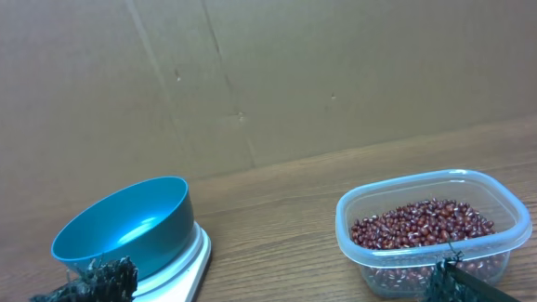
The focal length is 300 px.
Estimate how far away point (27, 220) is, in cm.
74.6
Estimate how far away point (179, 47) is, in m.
0.578
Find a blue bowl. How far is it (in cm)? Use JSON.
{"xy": [137, 224], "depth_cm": 44.7}
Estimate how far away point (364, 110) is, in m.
0.587
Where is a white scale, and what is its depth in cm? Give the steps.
Location: (166, 292)
Edges: (152, 274), (196, 293)
Span in the image = √((196 − 152)² + (293 − 274)²) = 48 px
Actual span ≈ 5.7 cm
Depth = focal length × actual span / span in the image = 300 × 5.7 / 48 = 35.6 cm
